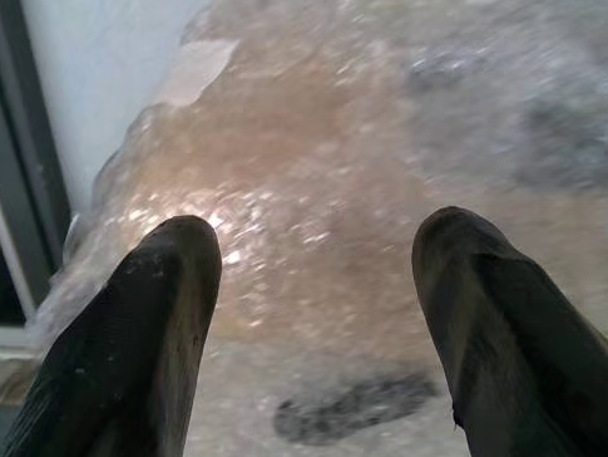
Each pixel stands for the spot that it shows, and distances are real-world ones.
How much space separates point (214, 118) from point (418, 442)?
124 millimetres

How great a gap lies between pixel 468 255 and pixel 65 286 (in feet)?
0.440

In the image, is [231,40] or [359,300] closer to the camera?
[359,300]

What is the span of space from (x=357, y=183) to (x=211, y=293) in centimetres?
5.7

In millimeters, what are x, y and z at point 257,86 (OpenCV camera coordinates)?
(-16, -48, 171)

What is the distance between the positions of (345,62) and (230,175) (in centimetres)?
5.5

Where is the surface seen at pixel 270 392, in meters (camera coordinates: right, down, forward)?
(-0.011, 0.053, 0.167)

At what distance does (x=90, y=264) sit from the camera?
0.159 meters

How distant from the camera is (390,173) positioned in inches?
5.78

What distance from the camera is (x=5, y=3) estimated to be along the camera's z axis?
2.013 ft

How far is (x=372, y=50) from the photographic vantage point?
16.9 cm

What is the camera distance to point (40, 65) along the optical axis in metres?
0.679

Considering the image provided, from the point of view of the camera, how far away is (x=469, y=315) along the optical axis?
0.077 meters

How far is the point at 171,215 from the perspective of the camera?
15.4 cm

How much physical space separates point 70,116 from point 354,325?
2.293 ft

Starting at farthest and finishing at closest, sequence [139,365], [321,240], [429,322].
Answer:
[321,240], [429,322], [139,365]

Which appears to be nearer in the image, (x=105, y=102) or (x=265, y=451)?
(x=265, y=451)

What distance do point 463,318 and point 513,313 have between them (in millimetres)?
12

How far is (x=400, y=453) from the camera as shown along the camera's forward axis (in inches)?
6.68

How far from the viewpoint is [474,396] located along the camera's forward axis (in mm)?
77

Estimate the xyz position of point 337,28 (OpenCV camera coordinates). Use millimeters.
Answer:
(12, -71, 179)

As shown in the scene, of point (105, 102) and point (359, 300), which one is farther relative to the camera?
point (105, 102)

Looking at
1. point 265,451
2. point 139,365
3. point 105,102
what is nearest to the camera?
point 139,365
